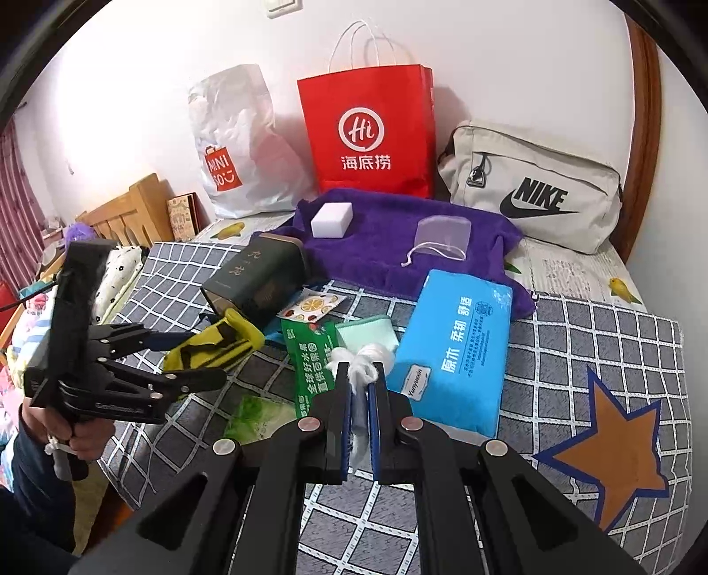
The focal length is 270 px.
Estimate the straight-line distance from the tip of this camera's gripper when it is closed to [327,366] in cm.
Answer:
11.3

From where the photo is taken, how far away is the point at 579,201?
31.9 cm

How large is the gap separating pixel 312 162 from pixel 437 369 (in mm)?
526

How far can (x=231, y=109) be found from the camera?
1.203ft

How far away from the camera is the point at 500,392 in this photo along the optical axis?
165 millimetres

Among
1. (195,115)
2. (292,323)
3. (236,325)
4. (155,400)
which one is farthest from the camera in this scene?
(195,115)

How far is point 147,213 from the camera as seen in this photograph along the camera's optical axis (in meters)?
0.75

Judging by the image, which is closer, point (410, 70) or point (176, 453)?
point (176, 453)

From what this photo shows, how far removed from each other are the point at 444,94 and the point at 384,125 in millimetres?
177

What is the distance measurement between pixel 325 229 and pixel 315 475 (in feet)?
1.30

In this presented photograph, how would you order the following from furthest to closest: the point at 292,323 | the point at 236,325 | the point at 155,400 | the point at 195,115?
the point at 195,115 → the point at 292,323 → the point at 236,325 → the point at 155,400

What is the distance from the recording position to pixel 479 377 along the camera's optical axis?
174 millimetres

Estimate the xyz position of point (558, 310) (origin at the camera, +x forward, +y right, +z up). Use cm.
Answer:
(26.3, 23.8, -1.2)

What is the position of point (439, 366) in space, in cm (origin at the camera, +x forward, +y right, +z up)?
(18.5, 5.7, -4.7)

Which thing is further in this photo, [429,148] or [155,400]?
[429,148]

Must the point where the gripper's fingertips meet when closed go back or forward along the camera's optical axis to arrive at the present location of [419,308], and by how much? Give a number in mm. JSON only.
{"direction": "forward", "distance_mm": 104}

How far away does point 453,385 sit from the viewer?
0.568 ft

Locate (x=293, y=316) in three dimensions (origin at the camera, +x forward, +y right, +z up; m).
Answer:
(0.299, -0.075, -0.017)

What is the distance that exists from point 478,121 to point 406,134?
130mm

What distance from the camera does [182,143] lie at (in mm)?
646

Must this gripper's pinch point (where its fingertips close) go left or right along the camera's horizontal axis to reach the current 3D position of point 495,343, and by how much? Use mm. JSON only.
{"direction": "right", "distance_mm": 104}

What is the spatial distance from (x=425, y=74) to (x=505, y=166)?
0.668 feet

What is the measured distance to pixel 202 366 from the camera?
0.620 feet

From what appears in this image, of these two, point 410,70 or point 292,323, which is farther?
point 410,70

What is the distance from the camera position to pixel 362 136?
42.1 centimetres

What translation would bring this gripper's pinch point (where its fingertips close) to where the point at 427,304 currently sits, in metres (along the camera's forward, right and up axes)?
(0.105, 0.058, 0.033)

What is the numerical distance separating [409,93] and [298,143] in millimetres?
330
